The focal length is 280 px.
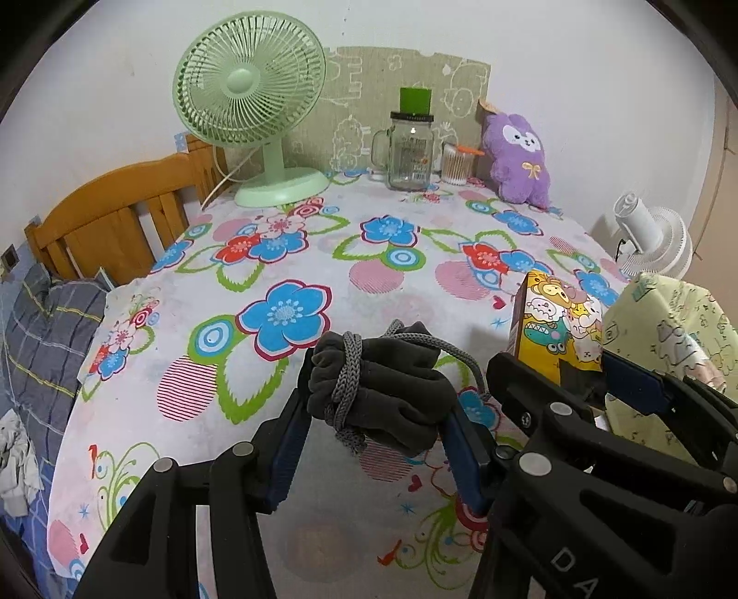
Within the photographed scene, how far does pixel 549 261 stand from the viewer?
12.18 inches

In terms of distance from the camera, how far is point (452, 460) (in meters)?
0.086

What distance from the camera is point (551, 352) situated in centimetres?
10.3

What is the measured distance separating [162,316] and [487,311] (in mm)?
314

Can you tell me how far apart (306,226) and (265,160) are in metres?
0.188

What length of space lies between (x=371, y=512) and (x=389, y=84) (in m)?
0.634

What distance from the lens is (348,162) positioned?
52.9 centimetres

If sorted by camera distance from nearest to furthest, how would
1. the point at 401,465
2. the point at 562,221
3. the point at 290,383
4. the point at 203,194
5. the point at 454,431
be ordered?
the point at 454,431 → the point at 401,465 → the point at 290,383 → the point at 562,221 → the point at 203,194

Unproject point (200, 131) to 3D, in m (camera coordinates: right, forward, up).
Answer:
(-0.241, 0.276, 0.268)

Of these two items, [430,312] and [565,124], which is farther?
[565,124]

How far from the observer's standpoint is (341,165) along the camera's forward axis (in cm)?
53.3

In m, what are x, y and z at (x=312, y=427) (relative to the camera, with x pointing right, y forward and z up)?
(-0.037, 0.165, -0.065)

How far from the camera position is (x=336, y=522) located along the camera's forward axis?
0.409ft

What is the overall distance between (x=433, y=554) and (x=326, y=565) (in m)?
0.056

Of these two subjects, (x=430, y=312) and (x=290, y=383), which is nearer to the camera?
(x=290, y=383)

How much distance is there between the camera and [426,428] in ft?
0.317

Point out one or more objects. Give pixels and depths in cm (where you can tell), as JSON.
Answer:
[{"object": "grey pouch", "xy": [382, 392], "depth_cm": 9.9}, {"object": "table", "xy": [397, 312]}, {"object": "cord", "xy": [442, 343]}]

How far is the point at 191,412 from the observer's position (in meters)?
0.165
